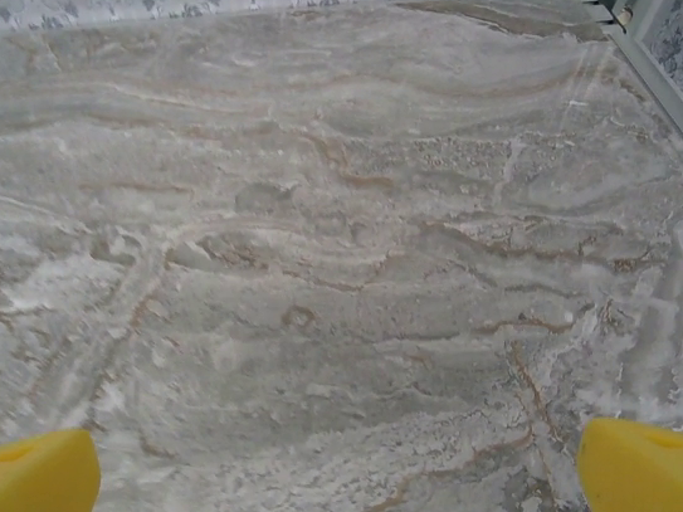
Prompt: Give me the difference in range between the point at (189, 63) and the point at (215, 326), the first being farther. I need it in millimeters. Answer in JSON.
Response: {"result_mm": 117}

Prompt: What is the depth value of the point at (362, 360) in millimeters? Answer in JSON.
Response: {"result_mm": 216}

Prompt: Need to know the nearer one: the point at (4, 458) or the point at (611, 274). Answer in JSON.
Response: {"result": "point at (4, 458)"}

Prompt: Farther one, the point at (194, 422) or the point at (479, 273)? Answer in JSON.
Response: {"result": "point at (479, 273)"}

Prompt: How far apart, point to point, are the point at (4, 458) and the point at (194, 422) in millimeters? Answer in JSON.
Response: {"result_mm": 129}

